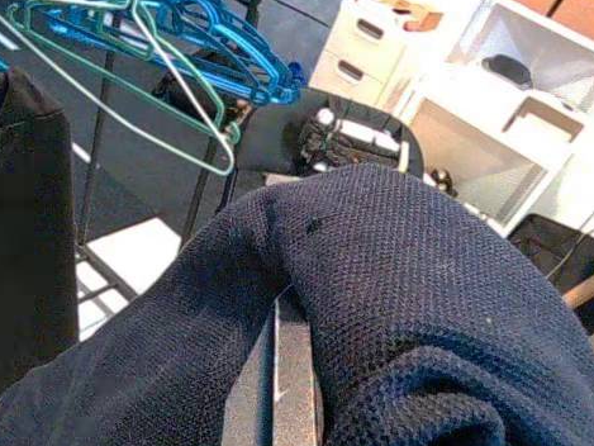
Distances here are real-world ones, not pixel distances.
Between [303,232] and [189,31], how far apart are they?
0.67 meters

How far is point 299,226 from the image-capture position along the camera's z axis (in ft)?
0.35

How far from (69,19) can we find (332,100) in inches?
19.94

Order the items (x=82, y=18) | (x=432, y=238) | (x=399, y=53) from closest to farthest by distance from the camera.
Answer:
1. (x=432, y=238)
2. (x=82, y=18)
3. (x=399, y=53)

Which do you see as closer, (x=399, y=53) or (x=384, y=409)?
(x=384, y=409)

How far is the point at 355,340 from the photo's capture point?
0.07 meters

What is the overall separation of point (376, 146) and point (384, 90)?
0.68m

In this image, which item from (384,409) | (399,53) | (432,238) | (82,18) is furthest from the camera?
(399,53)

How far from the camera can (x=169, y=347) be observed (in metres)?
0.12

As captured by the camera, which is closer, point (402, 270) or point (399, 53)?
point (402, 270)

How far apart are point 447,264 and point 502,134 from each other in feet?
5.52

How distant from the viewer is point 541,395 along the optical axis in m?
0.07

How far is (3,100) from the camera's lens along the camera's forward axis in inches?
17.06

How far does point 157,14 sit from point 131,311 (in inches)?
24.05

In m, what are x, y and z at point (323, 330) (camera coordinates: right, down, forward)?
(0.004, 0.016, 0.079)

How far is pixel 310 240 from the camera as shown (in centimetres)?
9.9

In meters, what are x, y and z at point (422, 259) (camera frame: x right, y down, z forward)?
(0.021, 0.006, 0.086)

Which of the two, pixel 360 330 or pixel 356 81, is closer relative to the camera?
pixel 360 330

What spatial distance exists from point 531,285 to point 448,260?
0.02m

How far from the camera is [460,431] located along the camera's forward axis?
64 mm

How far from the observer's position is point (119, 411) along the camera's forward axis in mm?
117

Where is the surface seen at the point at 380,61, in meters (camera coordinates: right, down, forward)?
(0.260, -0.506, 1.609)

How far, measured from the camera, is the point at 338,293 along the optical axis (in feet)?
0.27
